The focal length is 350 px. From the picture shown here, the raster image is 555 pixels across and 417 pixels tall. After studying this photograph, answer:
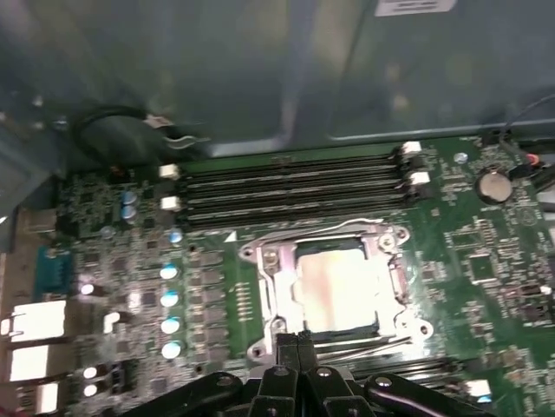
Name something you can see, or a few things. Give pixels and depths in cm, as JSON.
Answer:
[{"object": "green motherboard", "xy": [486, 261], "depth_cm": 20.7}, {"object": "thin silvery cpu cover", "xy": [276, 280], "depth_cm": 19.4}]

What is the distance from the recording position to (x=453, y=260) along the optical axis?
0.206m

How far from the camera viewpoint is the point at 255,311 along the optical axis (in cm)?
19.3

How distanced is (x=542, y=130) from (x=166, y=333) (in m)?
0.282

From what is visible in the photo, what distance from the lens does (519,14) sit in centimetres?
13.9

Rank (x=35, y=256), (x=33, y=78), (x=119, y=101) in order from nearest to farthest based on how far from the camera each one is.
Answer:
(x=33, y=78) → (x=119, y=101) → (x=35, y=256)

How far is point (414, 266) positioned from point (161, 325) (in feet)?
0.489

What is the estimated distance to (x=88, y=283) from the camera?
0.603ft

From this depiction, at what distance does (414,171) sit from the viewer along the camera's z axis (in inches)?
8.10

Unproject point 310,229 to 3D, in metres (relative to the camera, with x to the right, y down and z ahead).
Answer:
(0.020, 0.011, 0.206)

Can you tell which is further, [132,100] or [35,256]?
[35,256]

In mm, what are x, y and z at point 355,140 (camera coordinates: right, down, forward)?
(51, -46, 222)

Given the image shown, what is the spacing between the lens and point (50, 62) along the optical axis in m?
0.134

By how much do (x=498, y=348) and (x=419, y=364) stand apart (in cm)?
4.8

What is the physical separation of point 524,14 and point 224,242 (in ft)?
0.580

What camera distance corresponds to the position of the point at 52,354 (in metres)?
0.162

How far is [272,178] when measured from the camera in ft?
0.710

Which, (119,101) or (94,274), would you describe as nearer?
(119,101)
